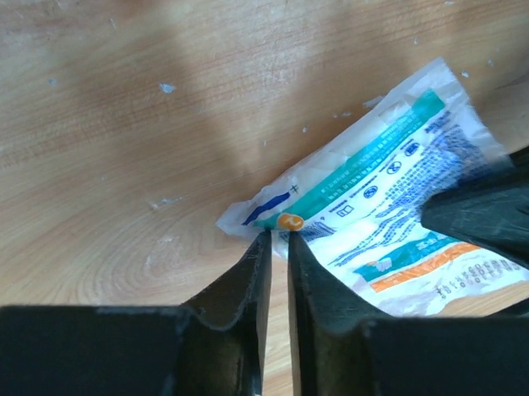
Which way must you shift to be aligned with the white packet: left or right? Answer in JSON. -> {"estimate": "right"}
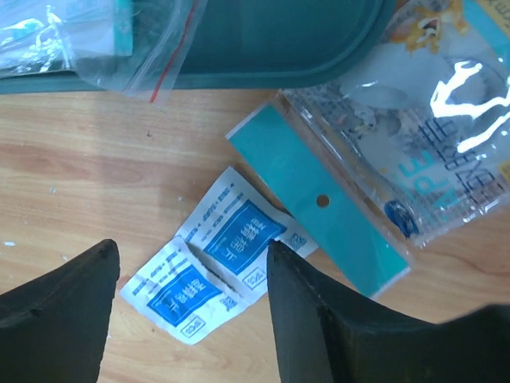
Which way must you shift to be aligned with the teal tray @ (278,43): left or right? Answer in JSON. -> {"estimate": "right"}
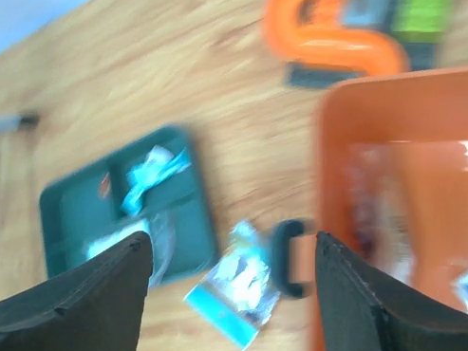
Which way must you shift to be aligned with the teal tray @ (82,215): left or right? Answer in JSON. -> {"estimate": "left"}
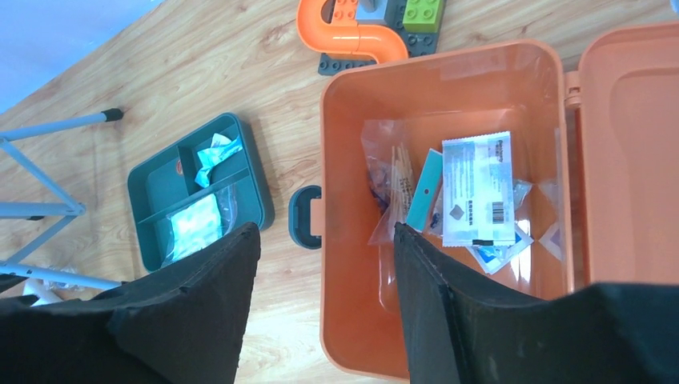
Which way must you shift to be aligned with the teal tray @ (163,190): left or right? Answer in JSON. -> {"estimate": "left"}
